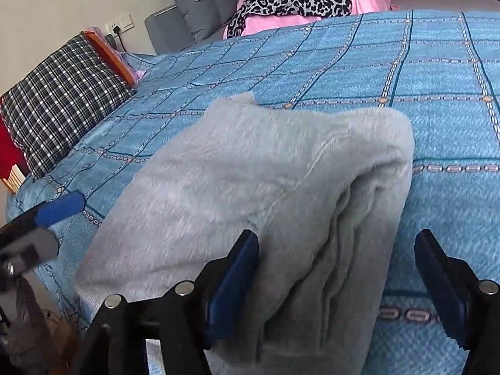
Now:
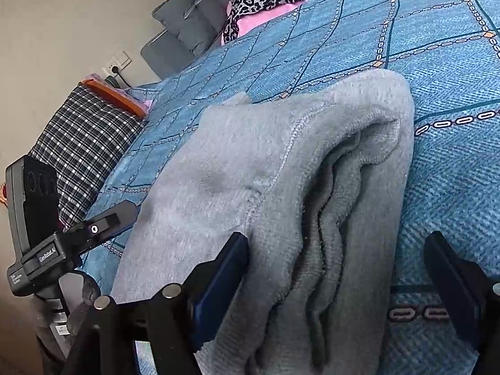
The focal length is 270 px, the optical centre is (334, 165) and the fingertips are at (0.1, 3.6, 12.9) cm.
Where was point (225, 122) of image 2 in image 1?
[239, 118]
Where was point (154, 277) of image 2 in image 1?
[143, 251]
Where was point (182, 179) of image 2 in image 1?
[191, 161]
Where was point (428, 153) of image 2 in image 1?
[421, 191]
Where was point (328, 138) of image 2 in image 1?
[356, 163]
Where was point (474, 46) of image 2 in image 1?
[472, 106]
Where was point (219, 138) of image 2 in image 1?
[232, 132]
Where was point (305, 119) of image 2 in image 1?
[334, 140]
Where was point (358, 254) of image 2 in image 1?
[363, 256]
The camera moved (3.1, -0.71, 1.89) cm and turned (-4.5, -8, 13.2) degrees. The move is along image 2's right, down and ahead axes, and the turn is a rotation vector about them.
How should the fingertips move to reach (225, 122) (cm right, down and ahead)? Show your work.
Same point in image 1: (239, 118)
Lens distortion: small
Without the rotation = (239, 118) rotated by (4.5, 8, -13.2) degrees = (268, 117)
Disparity in x = 268 - 225 = 43 px
Pixels from centre = 268 - 334 = -66 px
Depth = (focal length × move right - pixels from centre × move ahead) / disparity = (270 × 3.1 - (-66) × 1.89) / 43 = (837 - (-124.74)) / 43 = 961.74 / 43 = 22.4 cm
Right of the camera ≈ -9.6 cm
Down from the camera ≈ -3.8 cm
From the fingertips = (right, down, depth) - fingertips = (-9.6, -3.8, 22.4) - (0.1, 3.6, 12.9) = (-9.7, -7.4, 9.5) cm
Would closing now pinch that exact spot? no
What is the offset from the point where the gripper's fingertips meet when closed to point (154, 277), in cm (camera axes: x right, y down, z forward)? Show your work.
Same point in image 1: (143, 251)
Lens distortion: too large to triangulate
Estimated depth ≈ 14.3 cm
Right of the camera ≈ -12.3 cm
Down from the camera ≈ 7.7 cm
From the fingertips = (right, down, depth) - fingertips = (-12.3, 7.7, 14.3) - (0.1, 3.6, 12.9) = (-12.4, 4.1, 1.4) cm
Would closing now pinch that exact spot? no
